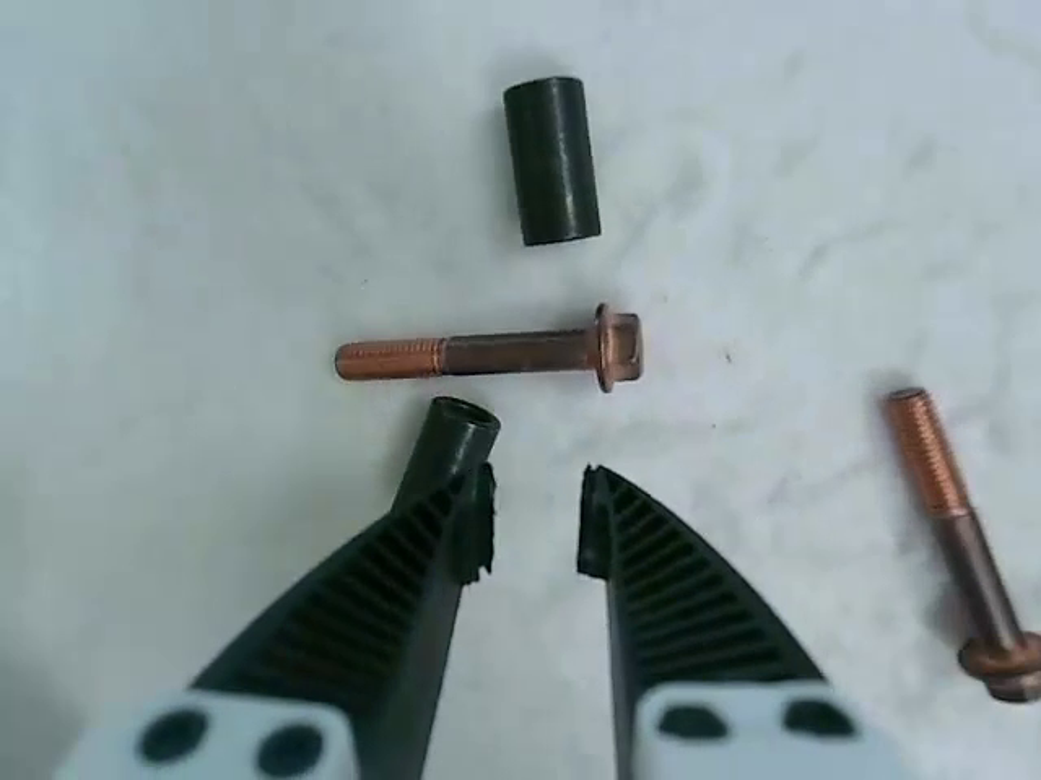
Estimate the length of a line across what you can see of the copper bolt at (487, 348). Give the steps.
Physical size: about 7.6 cm
Endpoints: (339, 348), (641, 348)
Apparent size = 641 - 339 = 302 px
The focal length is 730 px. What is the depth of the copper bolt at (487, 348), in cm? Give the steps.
Distance from the camera = focal length * physical size / apparent size = 730 * 7.6 / 302 = 18.4 cm
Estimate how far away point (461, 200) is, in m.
0.177
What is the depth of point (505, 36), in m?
0.170
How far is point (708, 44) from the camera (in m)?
0.163
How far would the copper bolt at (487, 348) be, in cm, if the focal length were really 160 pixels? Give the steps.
Distance from the camera = focal length * physical size / apparent size = 160 * 7.6 / 302 = 4.0 cm
